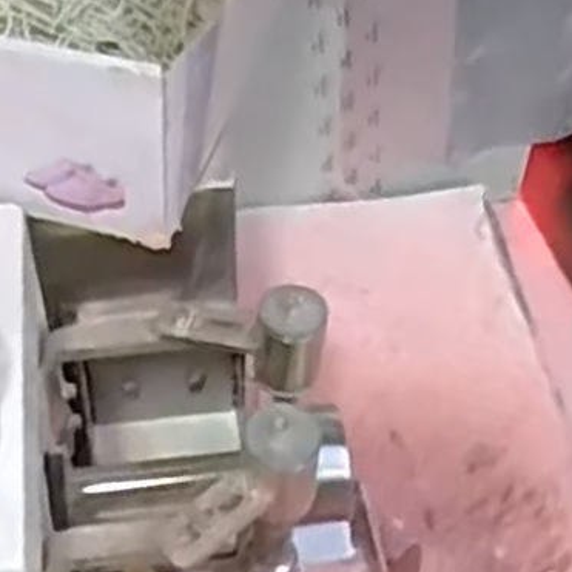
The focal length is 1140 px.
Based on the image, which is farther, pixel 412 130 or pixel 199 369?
pixel 412 130

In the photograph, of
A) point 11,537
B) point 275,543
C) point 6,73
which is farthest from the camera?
point 275,543

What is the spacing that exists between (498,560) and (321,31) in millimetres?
346

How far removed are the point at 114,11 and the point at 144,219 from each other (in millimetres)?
111

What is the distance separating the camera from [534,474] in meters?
0.697

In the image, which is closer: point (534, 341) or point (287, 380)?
point (287, 380)

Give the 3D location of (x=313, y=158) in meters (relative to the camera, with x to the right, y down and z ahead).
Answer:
(0.019, -0.091, 0.818)

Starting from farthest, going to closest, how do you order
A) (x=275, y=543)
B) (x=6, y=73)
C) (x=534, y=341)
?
(x=534, y=341)
(x=275, y=543)
(x=6, y=73)

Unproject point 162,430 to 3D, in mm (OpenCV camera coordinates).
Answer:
(-67, 79, 611)

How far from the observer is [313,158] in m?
0.818

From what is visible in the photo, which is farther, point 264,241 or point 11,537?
point 264,241

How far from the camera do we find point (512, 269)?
2.682ft

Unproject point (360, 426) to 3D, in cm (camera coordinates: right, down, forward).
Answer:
(4.7, 9.0, 72.8)

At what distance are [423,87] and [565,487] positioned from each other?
0.284 metres

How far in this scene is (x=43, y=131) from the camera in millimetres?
441

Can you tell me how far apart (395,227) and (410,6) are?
0.166 meters

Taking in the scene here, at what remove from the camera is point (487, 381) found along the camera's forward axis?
0.741 m

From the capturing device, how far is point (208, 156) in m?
0.509

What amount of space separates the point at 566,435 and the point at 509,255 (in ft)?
0.519

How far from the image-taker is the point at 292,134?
0.792 m

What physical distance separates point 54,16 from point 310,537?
10.30 inches

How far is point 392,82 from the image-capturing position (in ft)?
2.564

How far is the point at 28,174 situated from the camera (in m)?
0.458
